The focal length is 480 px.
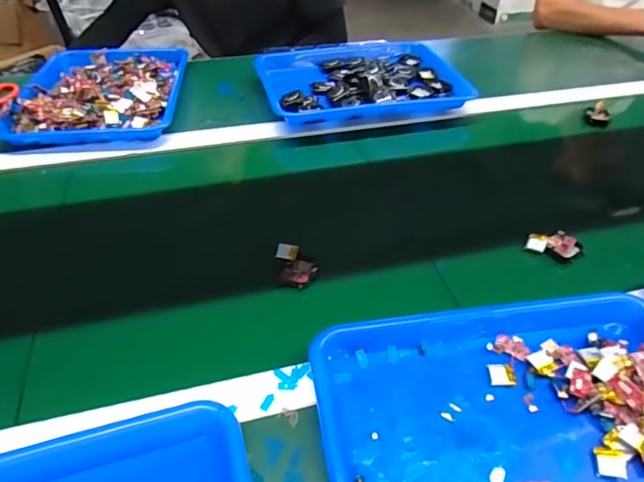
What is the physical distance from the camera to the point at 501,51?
47.68 inches

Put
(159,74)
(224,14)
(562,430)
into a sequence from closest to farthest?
(562,430)
(159,74)
(224,14)

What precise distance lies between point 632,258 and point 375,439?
664 mm

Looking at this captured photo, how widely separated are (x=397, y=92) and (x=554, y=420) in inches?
21.87

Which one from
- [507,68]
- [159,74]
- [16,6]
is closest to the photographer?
[159,74]

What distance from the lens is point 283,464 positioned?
36.6 cm

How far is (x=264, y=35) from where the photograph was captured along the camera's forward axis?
102.1cm

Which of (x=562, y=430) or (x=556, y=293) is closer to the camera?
(x=562, y=430)

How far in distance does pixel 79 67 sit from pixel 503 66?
100.5 cm

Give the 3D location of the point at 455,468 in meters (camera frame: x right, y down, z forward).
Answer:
(0.101, 0.172, 0.362)

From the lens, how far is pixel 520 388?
412mm

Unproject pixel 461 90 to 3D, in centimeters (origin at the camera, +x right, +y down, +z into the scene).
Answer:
(22.4, -24.2, 77.0)

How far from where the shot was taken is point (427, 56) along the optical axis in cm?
85.2

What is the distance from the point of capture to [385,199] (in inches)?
40.54

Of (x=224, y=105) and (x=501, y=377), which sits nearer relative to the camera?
(x=501, y=377)

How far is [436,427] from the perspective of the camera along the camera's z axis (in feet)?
1.26

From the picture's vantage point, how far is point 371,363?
16.74 inches

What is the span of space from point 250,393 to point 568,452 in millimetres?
259

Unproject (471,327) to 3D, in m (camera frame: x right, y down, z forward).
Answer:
(0.143, 0.082, 0.457)

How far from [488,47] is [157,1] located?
81.9 centimetres

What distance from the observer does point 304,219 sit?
3.604ft

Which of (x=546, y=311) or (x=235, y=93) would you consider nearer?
(x=546, y=311)

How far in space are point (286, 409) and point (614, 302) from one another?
0.33 m
